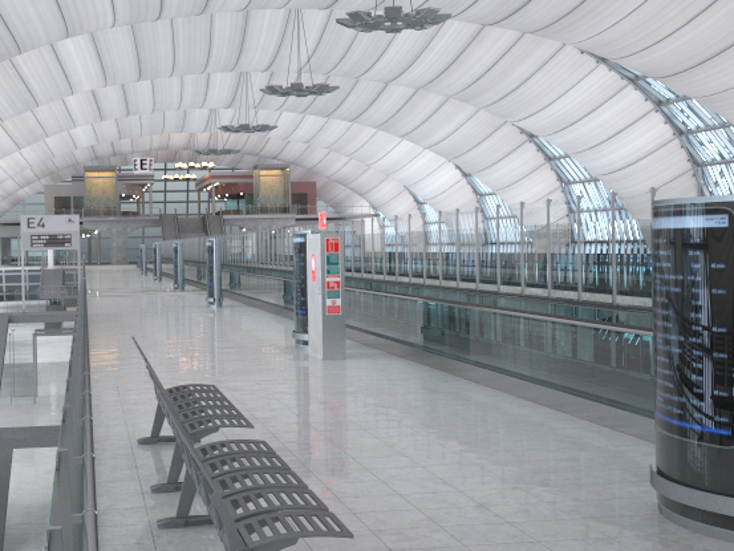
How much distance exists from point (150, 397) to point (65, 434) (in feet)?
28.6

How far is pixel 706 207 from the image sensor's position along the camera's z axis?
6.65 m

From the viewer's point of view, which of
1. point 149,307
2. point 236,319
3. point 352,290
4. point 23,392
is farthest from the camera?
point 23,392

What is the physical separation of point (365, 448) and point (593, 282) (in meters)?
5.92

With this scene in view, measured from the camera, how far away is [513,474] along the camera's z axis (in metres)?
8.51

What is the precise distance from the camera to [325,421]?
36.3ft

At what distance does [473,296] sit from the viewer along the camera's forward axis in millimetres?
18254

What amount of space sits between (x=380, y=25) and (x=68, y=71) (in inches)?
1022

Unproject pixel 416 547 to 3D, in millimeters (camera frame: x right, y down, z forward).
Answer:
(261, 1477, 6485)

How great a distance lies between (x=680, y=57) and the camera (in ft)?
169

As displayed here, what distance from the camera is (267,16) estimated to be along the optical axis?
200ft

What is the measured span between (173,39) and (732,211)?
5718cm

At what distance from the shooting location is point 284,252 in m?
36.4

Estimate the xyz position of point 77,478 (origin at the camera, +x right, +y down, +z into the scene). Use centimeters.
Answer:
(-131, 92, 527)

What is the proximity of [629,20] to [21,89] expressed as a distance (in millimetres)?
31296

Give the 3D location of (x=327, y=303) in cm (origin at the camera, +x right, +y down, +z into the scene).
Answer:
(-58, 40, 1694)

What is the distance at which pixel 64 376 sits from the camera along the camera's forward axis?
60.6 metres

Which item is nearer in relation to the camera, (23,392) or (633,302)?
(633,302)

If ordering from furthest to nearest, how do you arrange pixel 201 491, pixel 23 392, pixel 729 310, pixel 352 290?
pixel 23 392 > pixel 352 290 > pixel 729 310 > pixel 201 491

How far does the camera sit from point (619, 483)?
818 cm

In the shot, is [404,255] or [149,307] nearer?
[404,255]

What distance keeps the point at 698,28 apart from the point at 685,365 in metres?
45.2

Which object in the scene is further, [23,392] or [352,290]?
[23,392]
